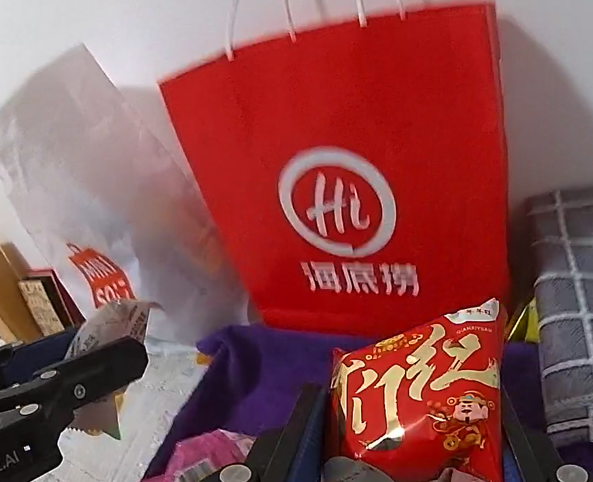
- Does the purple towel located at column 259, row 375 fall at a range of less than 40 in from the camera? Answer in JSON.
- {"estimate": true}
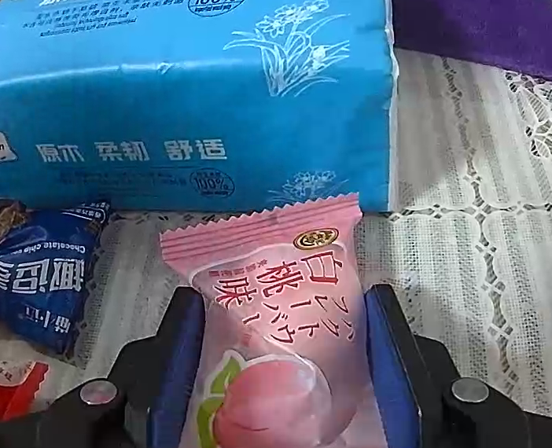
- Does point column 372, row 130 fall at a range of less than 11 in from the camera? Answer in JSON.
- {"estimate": true}
